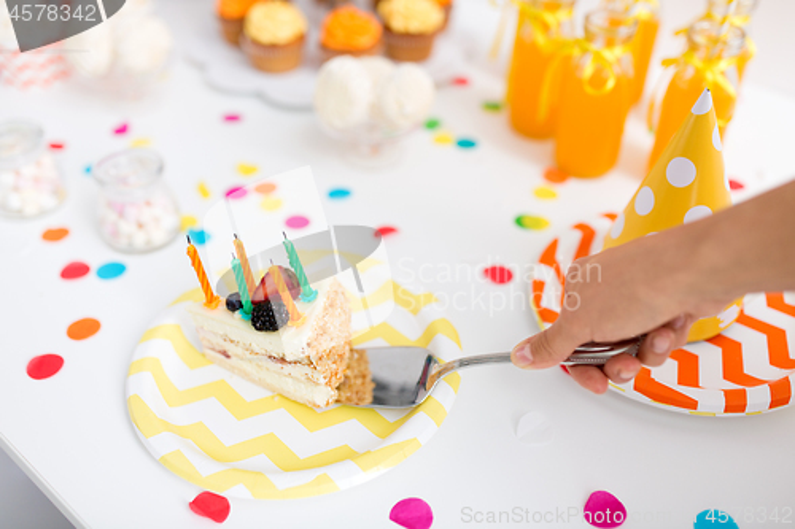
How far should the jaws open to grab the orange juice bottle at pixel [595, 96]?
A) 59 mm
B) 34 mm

A

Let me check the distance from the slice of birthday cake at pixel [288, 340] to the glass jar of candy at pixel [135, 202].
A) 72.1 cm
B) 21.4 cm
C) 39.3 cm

B

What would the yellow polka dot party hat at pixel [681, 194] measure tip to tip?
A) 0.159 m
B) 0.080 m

A

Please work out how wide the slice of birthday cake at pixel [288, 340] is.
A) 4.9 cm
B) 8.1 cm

B

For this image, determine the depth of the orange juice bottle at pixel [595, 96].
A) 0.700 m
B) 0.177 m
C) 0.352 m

A

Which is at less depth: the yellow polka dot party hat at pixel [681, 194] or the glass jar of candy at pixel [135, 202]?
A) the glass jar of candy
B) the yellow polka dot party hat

B

